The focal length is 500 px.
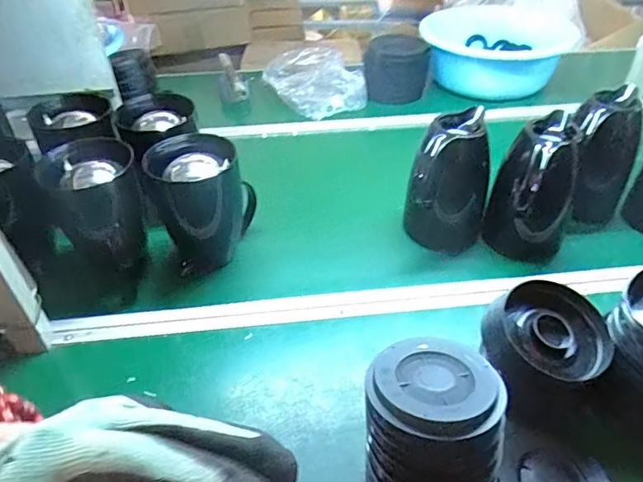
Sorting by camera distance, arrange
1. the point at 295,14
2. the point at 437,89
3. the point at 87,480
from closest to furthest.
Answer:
the point at 87,480 → the point at 437,89 → the point at 295,14

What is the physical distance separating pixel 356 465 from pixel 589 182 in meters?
0.62

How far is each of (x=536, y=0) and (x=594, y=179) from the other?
1215 millimetres

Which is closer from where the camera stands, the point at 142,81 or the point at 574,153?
the point at 574,153

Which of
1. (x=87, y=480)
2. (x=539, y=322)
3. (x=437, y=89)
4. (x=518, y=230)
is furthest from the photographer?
(x=437, y=89)

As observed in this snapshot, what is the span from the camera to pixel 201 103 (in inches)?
48.59

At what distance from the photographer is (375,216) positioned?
37.29 inches

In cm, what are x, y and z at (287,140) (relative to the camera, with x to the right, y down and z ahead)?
(-7.6, -22.4, 110.7)

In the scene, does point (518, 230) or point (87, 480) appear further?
point (518, 230)

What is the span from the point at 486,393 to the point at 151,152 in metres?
0.56

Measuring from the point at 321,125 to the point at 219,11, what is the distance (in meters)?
0.81

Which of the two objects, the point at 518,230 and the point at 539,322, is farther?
the point at 518,230

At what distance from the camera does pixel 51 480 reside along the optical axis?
7.46 inches

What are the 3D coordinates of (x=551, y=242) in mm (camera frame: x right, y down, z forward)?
(379, 2, 815)

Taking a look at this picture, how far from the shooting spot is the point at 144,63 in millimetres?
1117

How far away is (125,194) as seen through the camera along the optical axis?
71.4 cm

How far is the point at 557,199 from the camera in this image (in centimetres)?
76.4

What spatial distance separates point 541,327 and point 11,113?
3.536ft

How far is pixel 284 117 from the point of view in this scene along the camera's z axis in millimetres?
1241

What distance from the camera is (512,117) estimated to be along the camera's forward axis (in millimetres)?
1114

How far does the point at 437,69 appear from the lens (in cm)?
123.9

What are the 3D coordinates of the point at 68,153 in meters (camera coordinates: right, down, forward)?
(-0.371, -0.128, 0.729)

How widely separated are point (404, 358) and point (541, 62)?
105.0cm
